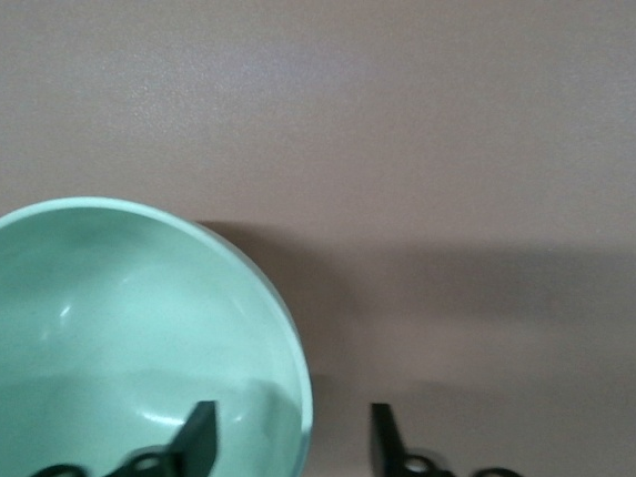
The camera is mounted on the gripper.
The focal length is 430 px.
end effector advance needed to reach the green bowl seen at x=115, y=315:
3.0 cm
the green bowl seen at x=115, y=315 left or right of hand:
left
